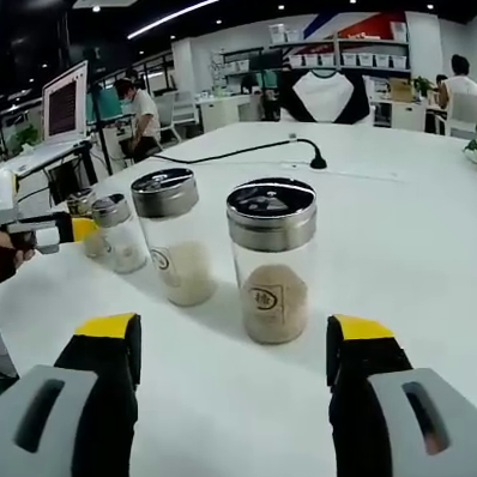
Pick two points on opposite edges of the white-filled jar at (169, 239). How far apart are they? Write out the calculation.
Real span ≈ 4.6 cm
Edges: (147, 244), (201, 232)
Span in pixels = sqrt((201 - 147)^2 + (244 - 232)^2) = 55 px
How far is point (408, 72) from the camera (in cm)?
326.0
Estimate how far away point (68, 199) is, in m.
0.29
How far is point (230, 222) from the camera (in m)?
0.14
